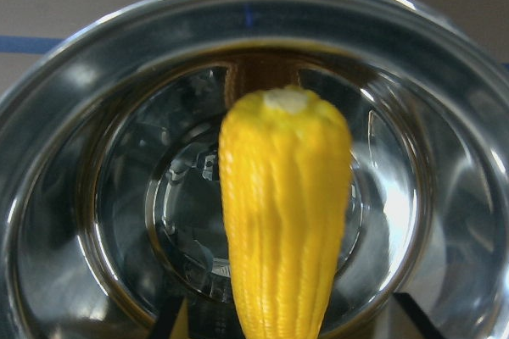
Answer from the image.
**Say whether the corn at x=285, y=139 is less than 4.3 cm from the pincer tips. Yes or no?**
no

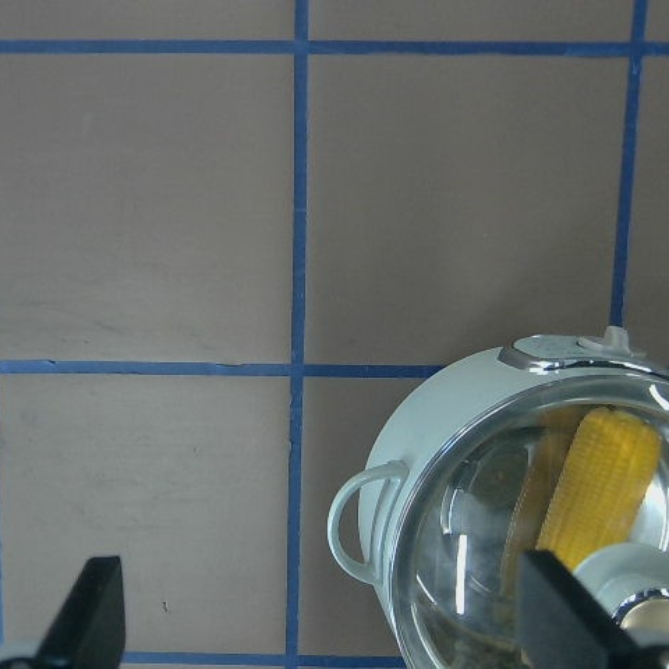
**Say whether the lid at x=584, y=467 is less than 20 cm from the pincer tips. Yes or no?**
no

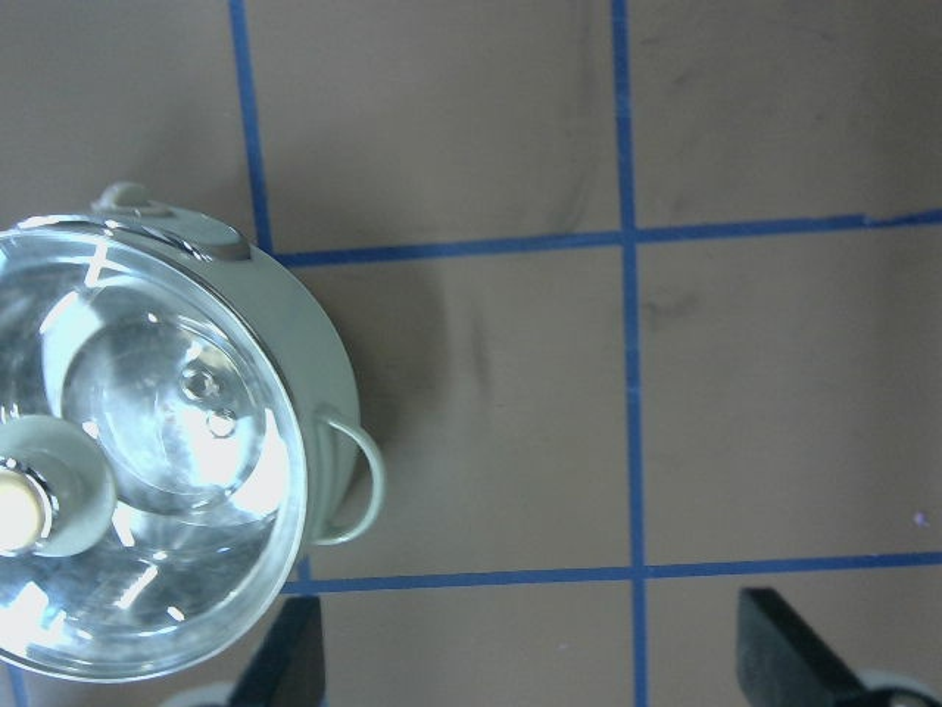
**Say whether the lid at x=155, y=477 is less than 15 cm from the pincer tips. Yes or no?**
no

